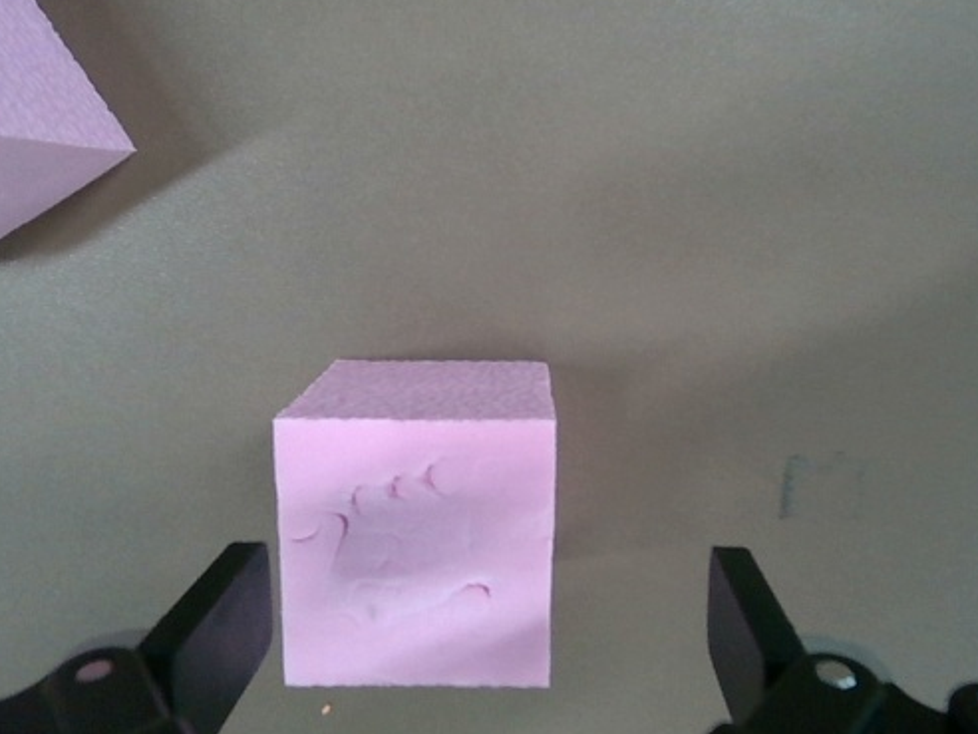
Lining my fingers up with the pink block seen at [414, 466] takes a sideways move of 1.5 cm to the left.
